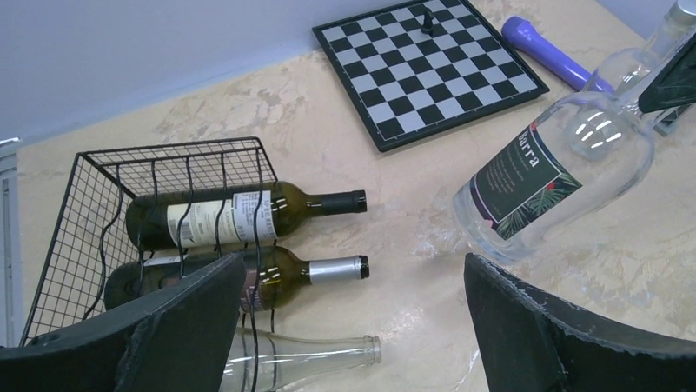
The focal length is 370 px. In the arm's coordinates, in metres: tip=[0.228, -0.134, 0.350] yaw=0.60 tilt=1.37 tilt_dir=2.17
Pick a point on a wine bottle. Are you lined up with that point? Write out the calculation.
Wine bottle: at (290, 273)
Spot straight below the gripper: (366, 357)
Offset right in the picture ≈ -0.087 m
Offset up in the picture ≈ 0.087 m
Picture right, in the arm's axes = (cos(yaw), sin(yaw)) = (cos(0.60), sin(0.60)) = (0.825, 0.565)
Picture up, in the arm's axes = (-sin(yaw), cos(yaw)) = (-0.565, 0.825)
Move = offset right × picture right + offset up × picture up = -0.087 × (0.825, 0.565) + 0.087 × (-0.565, 0.825) = (-0.121, 0.023) m
Target = tip + move = (0.228, -0.134) + (-0.121, 0.023) = (0.107, -0.111) m
Length of the move = √((-0.121)² + 0.023²) = 0.123 m
Lined up (within 0.02 m)? 0.123 ≥ 0.02, so no
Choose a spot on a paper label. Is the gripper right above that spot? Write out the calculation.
Paper label: at (523, 182)
Spot straight below the gripper: (366, 357)
Offset right in the picture ≈ 0.130 m
Offset up in the picture ≈ 0.110 m
Picture right, in the arm's axes = (cos(yaw), sin(yaw)) = (cos(0.60), sin(0.60)) = (0.825, 0.565)
Picture up, in the arm's axes = (-sin(yaw), cos(yaw)) = (-0.565, 0.825)
Move = offset right × picture right + offset up × picture up = 0.130 × (0.825, 0.565) + 0.110 × (-0.565, 0.825) = (0.045, 0.164) m
Target = tip + move = (0.228, -0.134) + (0.045, 0.164) = (0.273, 0.030) m
Length of the move = √(0.045² + 0.164²) = 0.170 m
Lined up (within 0.02 m)? 0.170 ≥ 0.02, so no
